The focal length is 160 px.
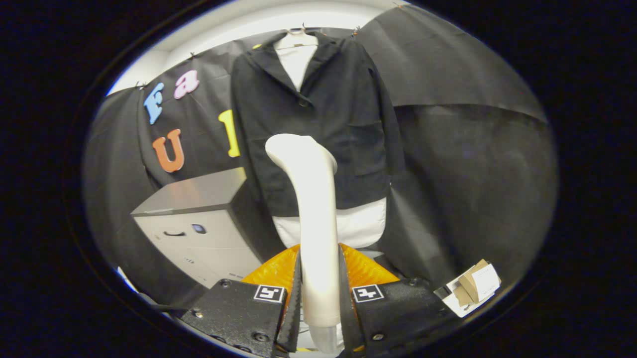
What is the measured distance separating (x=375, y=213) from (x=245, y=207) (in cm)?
36.4

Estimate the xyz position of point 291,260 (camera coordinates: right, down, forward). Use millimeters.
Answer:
(-24, 69, 107)

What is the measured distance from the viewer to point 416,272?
0.786 m

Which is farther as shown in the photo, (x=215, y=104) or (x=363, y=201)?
(x=215, y=104)

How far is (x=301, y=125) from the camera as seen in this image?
0.360 metres

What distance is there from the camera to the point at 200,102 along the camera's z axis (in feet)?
1.967

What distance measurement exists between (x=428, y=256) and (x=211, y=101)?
65.22 inches

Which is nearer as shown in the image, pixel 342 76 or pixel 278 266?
pixel 278 266

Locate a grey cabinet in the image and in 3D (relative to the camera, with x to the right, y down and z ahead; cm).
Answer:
(199, 223), at (-32.8, 12.8, 31.5)

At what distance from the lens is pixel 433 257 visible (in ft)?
2.201

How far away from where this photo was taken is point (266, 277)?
0.081 m

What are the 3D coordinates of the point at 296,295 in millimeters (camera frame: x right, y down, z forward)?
(-15, 71, 65)

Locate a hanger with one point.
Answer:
(296, 37)

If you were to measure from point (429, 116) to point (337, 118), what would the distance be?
41.2 centimetres

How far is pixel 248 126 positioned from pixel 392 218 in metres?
1.023

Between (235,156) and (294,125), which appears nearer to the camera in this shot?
(294,125)

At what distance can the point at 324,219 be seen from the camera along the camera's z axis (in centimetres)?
12.4

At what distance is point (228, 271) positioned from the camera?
0.409 meters

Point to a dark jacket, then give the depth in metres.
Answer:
(318, 119), 0.357 metres

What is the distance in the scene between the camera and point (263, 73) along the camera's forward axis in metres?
0.296

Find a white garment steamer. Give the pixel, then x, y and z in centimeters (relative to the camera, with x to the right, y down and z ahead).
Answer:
(314, 219), at (-0.7, 3.4, 12.4)
